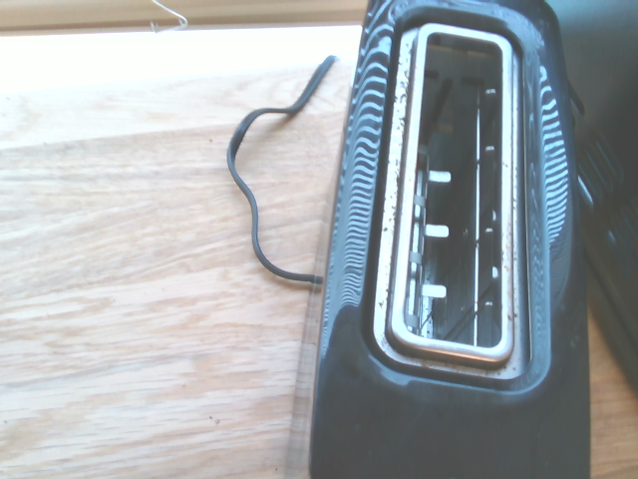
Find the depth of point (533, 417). 16.4 cm
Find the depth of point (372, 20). 22.7 cm
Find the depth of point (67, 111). 36.9 cm
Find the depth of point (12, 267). 32.1 cm
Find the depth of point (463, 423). 16.1 cm
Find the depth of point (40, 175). 34.8 cm
